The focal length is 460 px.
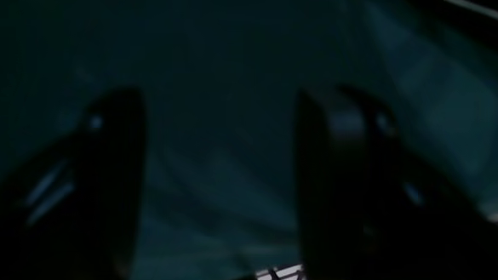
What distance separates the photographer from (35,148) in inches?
8.86

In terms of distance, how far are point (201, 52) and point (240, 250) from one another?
0.363 ft

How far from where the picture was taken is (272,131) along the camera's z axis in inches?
10.10

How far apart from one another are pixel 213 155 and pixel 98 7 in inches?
4.04

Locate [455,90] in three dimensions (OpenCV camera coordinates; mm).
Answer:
(127, -30, 290)

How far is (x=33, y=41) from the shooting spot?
0.240m

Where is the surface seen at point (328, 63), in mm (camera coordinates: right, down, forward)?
(47, -45, 276)

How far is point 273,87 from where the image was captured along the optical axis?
0.866 feet

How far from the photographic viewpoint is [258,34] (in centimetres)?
27.1

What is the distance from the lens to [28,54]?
0.238 m

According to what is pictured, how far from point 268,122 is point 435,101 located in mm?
107

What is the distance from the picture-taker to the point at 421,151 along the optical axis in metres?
0.273

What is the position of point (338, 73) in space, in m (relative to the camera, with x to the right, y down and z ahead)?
(0.052, -0.039, 0.276)

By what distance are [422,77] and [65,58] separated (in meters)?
0.207

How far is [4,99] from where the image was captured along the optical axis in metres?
0.229

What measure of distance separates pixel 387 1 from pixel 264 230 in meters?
0.166

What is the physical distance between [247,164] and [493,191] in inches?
5.96

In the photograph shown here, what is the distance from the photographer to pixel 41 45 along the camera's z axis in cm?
24.1
